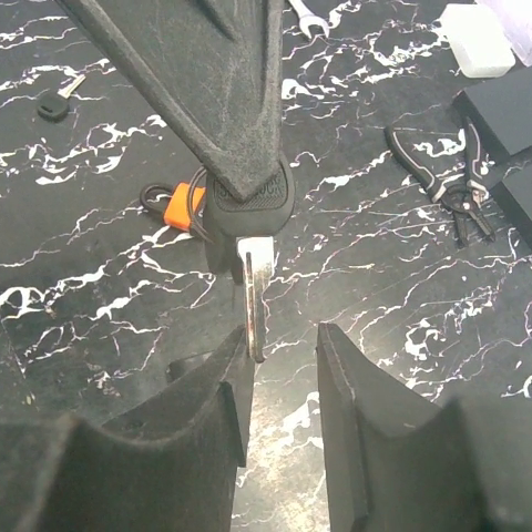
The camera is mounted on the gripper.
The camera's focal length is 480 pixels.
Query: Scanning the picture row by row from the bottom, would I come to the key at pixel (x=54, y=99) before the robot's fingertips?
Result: No.
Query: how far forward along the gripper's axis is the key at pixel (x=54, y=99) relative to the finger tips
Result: 35.3 cm ahead.
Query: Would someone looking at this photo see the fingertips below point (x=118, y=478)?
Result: No.
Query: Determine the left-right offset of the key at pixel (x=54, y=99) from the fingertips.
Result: 22.2 cm left, roughly.
